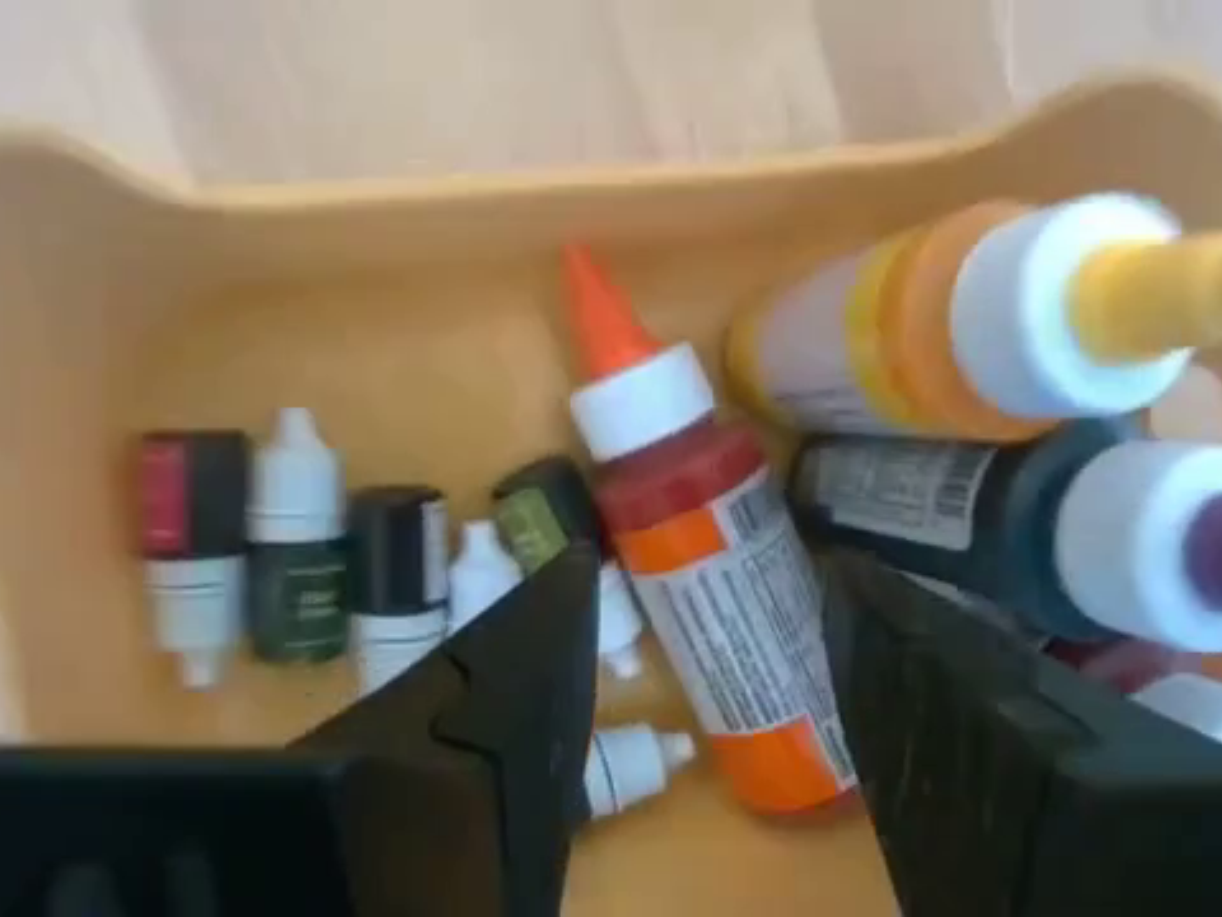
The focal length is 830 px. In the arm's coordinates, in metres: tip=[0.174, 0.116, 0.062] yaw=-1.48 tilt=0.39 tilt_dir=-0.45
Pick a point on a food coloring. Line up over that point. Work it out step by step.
Food coloring: pixel (683, 520)
Where the gripper would land: (636, 553)
Offset right in the image ~ 0.008 m
Offset up in the image ~ 0.006 m
Image right, in the arm's axes = (cos(yaw), sin(yaw)) = (cos(-1.48), sin(-1.48)) = (0.091, -0.996)
Image up, in the arm's axes = (-sin(yaw), cos(yaw)) = (0.996, 0.091)
Move = offset right * image right + offset up * image up = 0.008 * (0.091, -0.996) + 0.006 * (0.996, 0.091) = (0.007, -0.007) m
Target = tip + move = (0.174, 0.116) + (0.007, -0.007) = (0.181, 0.109) m
Length of the move = sqrt(0.007**2 + (-0.007)**2) = 0.010 m
Lined up before moving (within 0.02 m)? 0.010 < 0.02, so yes
